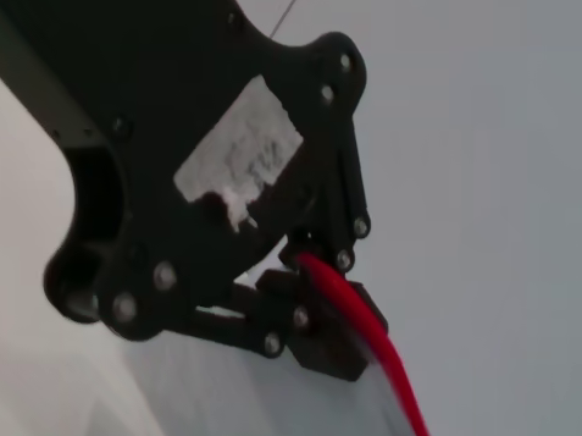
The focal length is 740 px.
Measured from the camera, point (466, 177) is 41.7 cm away.
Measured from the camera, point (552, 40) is 39.7 cm away.
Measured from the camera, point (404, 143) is 45.1 cm away.
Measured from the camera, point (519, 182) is 39.7 cm away.
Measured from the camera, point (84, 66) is 13.5 cm away.
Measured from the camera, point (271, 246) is 16.8 cm away.
